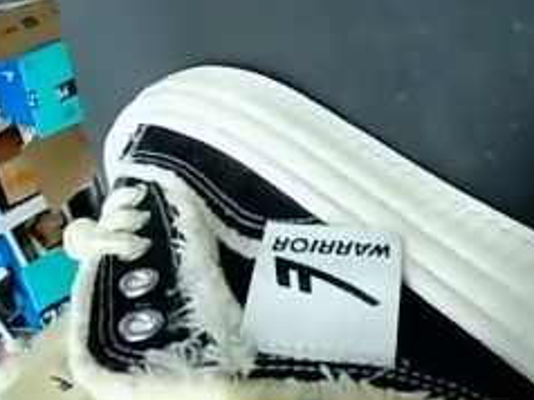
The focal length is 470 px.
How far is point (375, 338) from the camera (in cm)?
10.0
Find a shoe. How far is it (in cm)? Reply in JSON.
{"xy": [523, 349], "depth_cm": 9.1}
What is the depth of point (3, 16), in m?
1.288
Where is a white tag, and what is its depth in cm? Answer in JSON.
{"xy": [324, 304], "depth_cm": 10.6}
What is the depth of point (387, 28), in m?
0.120
